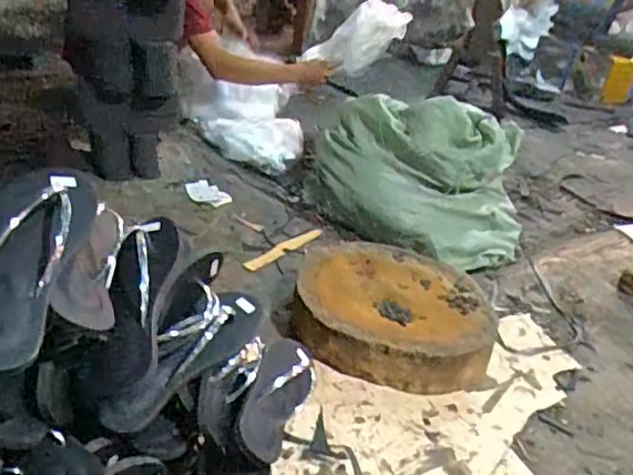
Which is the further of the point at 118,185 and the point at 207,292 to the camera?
the point at 118,185

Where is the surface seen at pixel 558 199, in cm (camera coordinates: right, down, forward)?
(71.7, -11.4, 183.3)

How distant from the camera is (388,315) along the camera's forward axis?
1.040 m

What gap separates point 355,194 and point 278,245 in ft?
0.807

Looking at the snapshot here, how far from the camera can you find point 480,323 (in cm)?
105.6

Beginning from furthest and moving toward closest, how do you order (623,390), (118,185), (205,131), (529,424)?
(205,131), (118,185), (623,390), (529,424)

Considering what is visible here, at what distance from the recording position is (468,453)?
0.886m

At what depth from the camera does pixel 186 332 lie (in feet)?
2.354

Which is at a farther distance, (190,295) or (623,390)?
(623,390)

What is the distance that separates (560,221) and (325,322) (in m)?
1.007

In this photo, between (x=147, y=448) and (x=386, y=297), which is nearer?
(x=147, y=448)

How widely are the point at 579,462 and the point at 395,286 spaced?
401 millimetres

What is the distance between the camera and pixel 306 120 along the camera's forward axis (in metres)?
2.393

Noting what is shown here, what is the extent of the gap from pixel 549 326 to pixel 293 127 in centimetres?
102.2

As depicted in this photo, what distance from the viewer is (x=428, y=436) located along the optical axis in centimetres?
90.4

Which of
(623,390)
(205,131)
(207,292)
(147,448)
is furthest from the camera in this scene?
(205,131)

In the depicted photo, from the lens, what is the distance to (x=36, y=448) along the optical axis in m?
0.594

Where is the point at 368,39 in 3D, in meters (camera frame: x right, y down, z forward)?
(0.162, -0.616, 1.923)

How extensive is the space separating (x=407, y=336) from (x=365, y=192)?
51.5cm

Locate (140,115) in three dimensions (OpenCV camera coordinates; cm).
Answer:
(-51.3, -35.3, 179.7)

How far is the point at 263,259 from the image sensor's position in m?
1.262

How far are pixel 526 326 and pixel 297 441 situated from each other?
558 millimetres

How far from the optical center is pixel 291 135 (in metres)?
1.880
